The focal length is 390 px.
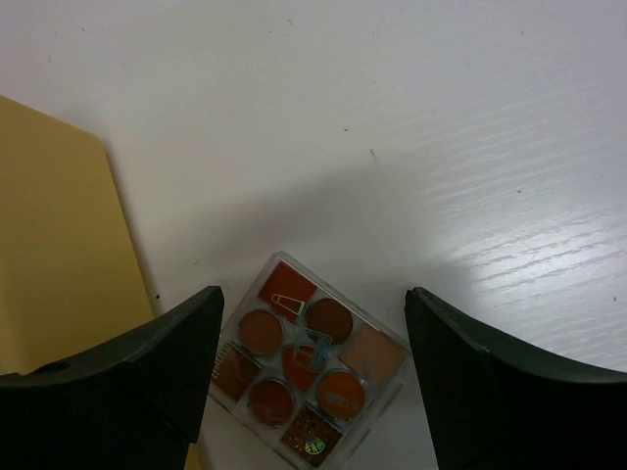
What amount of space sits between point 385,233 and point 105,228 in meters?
0.11

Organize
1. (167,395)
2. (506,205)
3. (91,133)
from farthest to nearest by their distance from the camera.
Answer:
(91,133) > (506,205) > (167,395)

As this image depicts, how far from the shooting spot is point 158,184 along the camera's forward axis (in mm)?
177

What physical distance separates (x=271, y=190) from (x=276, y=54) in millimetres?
61

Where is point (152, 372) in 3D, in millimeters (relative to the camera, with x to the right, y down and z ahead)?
(-38, 30, 87)

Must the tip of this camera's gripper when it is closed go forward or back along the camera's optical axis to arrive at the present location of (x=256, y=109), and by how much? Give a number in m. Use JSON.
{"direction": "forward", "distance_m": 0.022}

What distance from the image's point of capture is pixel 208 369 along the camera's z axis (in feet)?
0.43

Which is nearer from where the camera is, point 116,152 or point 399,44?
point 399,44

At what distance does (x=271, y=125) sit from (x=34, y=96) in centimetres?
12.9

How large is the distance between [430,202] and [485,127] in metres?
0.04

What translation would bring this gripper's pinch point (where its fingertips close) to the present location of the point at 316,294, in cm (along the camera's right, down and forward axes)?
(0.1, 0.1, 0.9)

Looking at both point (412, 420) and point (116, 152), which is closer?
point (412, 420)

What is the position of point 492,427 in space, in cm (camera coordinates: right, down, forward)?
(3.5, 3.9, 7.9)

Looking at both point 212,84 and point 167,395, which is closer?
point 167,395

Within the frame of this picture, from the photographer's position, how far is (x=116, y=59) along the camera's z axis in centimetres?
18.6

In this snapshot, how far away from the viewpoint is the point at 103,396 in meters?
0.07

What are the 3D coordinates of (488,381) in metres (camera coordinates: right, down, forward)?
(0.035, 0.030, 0.080)

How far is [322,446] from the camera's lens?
0.15 metres

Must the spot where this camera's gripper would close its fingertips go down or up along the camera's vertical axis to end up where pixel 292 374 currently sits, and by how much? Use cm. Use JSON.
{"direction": "down", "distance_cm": 3.3}

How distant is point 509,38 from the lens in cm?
15.1

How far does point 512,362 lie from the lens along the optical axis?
2.99 inches

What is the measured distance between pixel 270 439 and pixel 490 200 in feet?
0.43

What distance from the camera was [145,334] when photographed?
3.79 inches

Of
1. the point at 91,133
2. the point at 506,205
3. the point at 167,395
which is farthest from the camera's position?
the point at 91,133

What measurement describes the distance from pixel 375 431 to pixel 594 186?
4.93 inches

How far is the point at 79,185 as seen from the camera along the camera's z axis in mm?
150

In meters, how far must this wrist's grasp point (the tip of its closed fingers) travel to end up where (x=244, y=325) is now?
0.04
